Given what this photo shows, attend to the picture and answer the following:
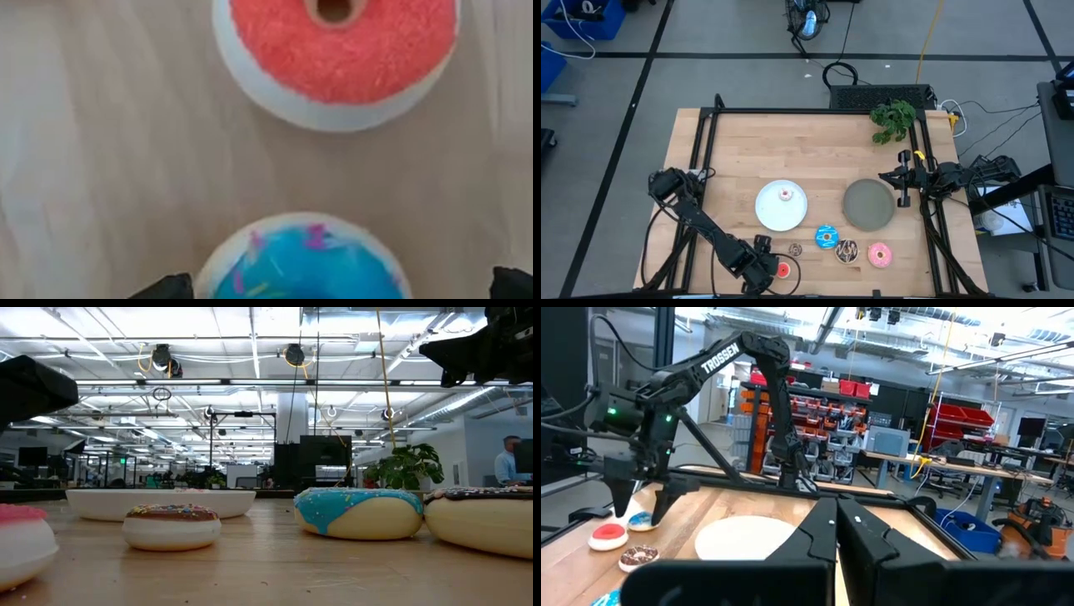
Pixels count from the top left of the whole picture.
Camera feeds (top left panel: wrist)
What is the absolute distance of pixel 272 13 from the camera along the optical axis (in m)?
0.097

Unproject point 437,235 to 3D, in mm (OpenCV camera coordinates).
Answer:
(41, 21, 116)

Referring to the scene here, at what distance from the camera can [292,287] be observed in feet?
0.322

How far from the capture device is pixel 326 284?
9.9 cm

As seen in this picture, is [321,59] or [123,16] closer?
[321,59]

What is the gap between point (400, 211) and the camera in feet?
0.383

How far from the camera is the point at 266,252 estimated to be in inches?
3.84

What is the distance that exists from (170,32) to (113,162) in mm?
32

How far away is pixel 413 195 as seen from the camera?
11.7 centimetres

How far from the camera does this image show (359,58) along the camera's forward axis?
0.095m

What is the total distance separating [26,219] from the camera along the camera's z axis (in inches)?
4.62

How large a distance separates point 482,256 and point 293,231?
5.0 centimetres

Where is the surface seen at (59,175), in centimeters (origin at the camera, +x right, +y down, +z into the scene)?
(-4.7, 0.6, 11.7)

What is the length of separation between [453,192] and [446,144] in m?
0.011

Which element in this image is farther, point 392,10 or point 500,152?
point 500,152

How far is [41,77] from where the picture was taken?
0.387 feet

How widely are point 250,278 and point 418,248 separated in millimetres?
44

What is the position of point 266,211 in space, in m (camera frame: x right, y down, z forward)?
(0.000, 0.014, 0.117)

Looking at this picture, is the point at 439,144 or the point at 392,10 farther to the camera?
the point at 439,144

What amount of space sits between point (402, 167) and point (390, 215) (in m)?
0.012

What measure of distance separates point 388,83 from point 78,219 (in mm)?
75
